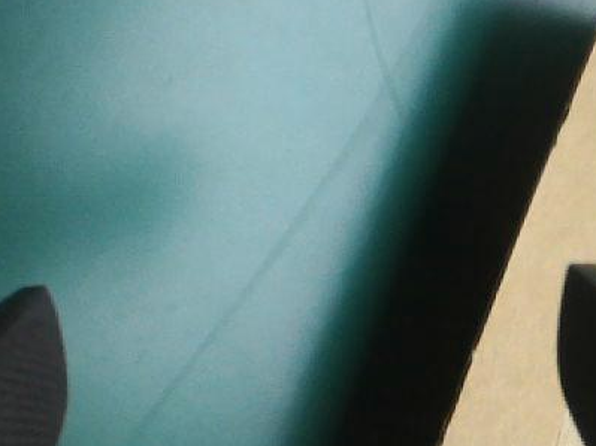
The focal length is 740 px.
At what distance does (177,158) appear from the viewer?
0.770 feet

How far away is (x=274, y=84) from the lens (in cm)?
24.3

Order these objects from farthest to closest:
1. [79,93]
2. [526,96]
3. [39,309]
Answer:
[526,96]
[79,93]
[39,309]

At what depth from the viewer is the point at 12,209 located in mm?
217

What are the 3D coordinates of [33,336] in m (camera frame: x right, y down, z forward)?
(-0.038, 0.016, 0.110)

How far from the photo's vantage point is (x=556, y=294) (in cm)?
26.6

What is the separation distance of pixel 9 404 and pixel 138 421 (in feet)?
0.466

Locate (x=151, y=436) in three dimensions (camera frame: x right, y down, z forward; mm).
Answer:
(-46, 66, 243)

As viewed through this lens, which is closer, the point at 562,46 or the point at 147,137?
the point at 147,137

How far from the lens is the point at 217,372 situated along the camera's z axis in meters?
0.249

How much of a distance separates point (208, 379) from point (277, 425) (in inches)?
1.20

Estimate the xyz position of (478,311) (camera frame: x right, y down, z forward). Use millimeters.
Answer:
(68, 33, 286)

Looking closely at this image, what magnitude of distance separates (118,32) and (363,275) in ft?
0.388

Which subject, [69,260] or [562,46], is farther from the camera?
[562,46]

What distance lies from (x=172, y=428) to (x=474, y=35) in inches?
6.85

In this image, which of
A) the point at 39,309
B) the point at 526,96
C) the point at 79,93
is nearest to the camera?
the point at 39,309

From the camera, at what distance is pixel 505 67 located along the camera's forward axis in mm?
279

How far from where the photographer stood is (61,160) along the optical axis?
0.222m

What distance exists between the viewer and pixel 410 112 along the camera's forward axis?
0.870 feet

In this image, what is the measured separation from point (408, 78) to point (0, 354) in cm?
19.4

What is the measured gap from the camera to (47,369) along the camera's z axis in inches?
4.53

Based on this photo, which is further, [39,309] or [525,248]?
[525,248]

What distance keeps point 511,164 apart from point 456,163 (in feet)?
0.083
